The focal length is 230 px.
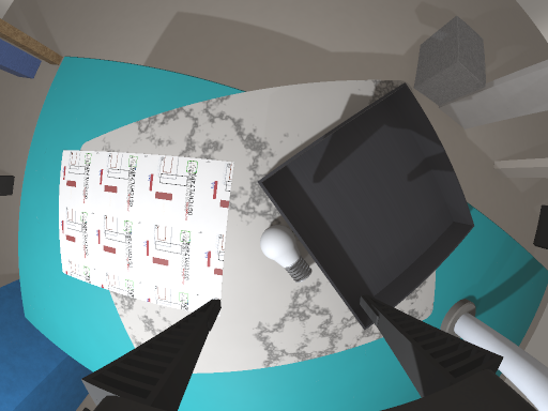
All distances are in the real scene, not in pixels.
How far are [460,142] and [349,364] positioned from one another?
1510 millimetres

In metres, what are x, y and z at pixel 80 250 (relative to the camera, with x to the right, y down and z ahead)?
(-0.307, 0.072, 0.271)

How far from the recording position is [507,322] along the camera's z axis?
0.345 m

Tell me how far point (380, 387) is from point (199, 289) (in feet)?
1.322

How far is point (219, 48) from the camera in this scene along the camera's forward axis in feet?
3.281

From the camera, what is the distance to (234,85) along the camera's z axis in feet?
3.360

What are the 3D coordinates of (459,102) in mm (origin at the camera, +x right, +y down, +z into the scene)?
(1044, -581, 908)

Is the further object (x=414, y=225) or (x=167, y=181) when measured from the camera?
(x=414, y=225)

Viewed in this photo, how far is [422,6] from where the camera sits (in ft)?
3.347

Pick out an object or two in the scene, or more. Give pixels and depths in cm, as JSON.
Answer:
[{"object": "tray", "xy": [374, 201], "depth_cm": 28.6}, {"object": "bulb", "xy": [285, 252], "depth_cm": 24.7}]

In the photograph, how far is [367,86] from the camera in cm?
27.5

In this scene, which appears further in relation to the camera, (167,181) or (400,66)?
(400,66)

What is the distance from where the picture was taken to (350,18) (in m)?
1.016

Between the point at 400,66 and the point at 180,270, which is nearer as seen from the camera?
the point at 180,270

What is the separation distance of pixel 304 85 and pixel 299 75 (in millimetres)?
919

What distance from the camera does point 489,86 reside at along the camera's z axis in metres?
0.656

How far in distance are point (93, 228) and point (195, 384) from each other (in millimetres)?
310

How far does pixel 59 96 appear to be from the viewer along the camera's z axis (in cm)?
24.6
